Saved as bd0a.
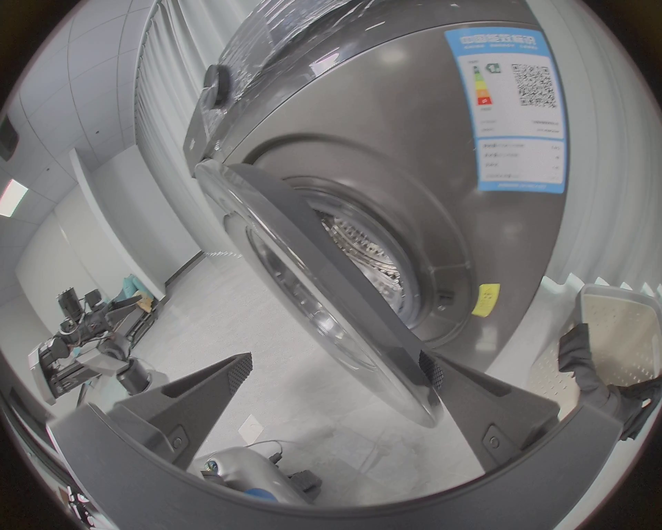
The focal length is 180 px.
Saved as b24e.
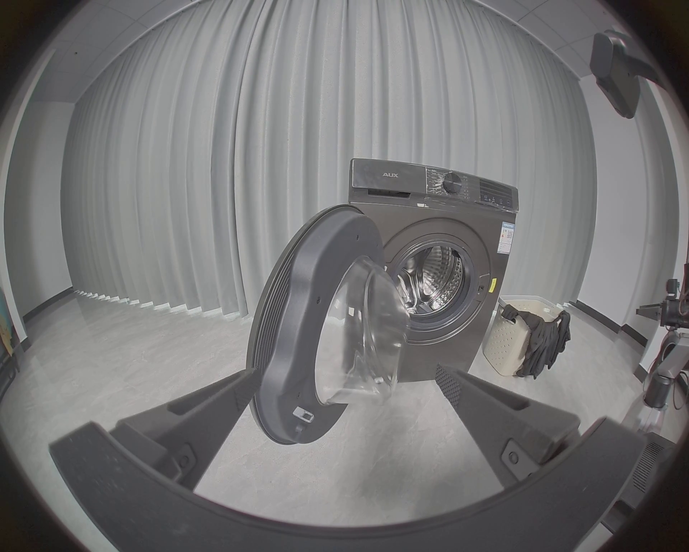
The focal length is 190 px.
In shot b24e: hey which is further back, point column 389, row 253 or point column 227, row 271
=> When point column 389, row 253 and point column 227, row 271 are compared by camera distance, the farther is point column 227, row 271.
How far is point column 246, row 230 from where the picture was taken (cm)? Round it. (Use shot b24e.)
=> Looking through the camera, point column 246, row 230 is about 100cm away.
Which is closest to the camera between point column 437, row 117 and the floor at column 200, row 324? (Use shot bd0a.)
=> Out of point column 437, row 117 and the floor at column 200, row 324, closest to the camera is point column 437, row 117.
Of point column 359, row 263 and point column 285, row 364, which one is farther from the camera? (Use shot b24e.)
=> For point column 285, row 364 versus point column 359, row 263, the deeper object is point column 359, row 263.
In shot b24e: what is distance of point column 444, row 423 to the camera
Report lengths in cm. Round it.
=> The camera's distance to point column 444, row 423 comes out to 53cm.
